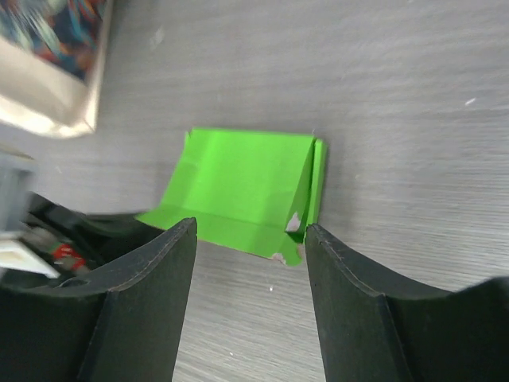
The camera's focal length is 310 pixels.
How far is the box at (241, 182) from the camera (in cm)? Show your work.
Real span ≈ 13.0 cm
Opposite edges: (177, 164), (320, 206)
Apparent span = sqrt((320 - 177)^2 + (206 - 164)^2) = 149 px
Depth = focal length * real span / apparent span = 310 * 13.0 / 149 = 27.0 cm
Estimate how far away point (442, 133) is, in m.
0.223
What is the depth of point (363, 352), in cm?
7.1
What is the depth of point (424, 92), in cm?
22.9
